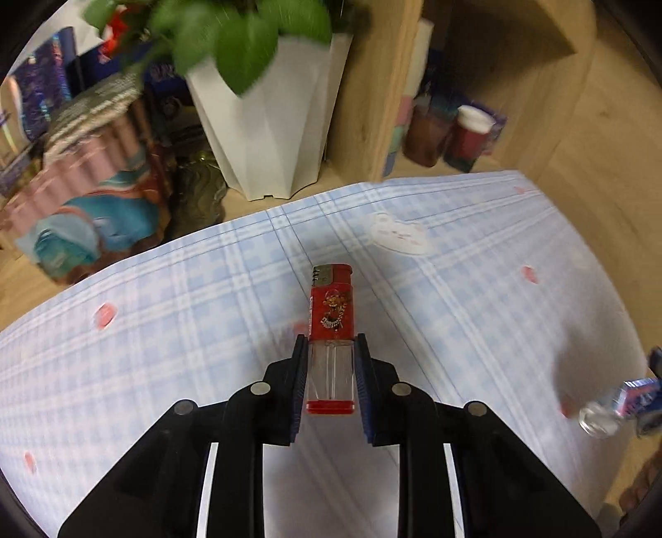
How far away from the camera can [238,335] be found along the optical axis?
6.70 inches

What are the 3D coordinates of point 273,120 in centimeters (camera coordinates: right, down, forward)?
(-5.0, -14.0, 19.6)

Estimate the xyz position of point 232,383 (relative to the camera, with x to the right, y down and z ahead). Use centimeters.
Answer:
(-6.4, 7.2, 15.0)

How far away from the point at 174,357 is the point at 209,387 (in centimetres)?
3.6

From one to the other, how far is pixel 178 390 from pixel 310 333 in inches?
4.25

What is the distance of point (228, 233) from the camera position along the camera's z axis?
222 millimetres

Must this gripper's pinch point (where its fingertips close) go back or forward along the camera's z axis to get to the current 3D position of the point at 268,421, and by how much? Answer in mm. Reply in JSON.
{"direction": "back", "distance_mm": 64}

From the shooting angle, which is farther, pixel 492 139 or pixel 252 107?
pixel 492 139

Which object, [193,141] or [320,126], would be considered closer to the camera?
[320,126]

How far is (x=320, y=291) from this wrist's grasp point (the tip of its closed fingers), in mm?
29

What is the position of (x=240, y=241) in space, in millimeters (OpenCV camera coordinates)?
(-80, -31, 219)

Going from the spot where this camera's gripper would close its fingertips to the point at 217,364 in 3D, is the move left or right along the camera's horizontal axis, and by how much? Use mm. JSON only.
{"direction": "left", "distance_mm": 77}

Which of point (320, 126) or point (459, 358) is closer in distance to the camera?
point (459, 358)

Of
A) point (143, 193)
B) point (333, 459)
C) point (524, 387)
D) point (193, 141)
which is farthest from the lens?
point (193, 141)

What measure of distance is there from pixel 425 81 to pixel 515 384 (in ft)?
2.057

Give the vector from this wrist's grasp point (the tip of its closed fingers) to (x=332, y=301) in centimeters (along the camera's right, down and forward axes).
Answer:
(0.2, -2.0, 1.0)

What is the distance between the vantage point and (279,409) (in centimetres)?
7.1

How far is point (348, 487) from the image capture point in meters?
0.118

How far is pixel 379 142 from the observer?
242 millimetres

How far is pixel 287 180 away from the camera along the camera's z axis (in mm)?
268

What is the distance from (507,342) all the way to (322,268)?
0.593ft

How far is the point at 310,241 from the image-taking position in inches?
8.85

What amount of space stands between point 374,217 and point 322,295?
140 mm

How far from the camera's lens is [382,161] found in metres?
0.263

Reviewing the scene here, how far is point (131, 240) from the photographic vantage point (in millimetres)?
199

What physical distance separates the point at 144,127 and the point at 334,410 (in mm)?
296

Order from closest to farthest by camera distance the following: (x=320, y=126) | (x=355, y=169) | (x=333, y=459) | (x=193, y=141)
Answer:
1. (x=333, y=459)
2. (x=320, y=126)
3. (x=355, y=169)
4. (x=193, y=141)
